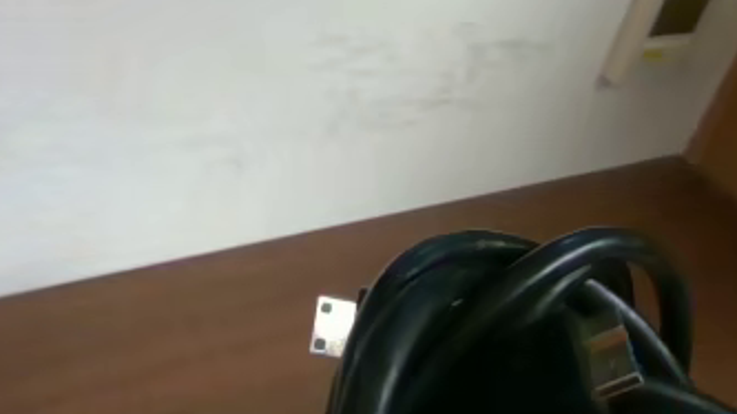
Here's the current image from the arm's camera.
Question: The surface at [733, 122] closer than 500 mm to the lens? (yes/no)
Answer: No

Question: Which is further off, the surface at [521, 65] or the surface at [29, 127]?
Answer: The surface at [521, 65] sits farther back.

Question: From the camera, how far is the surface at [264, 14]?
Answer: Its depth is about 534 mm.

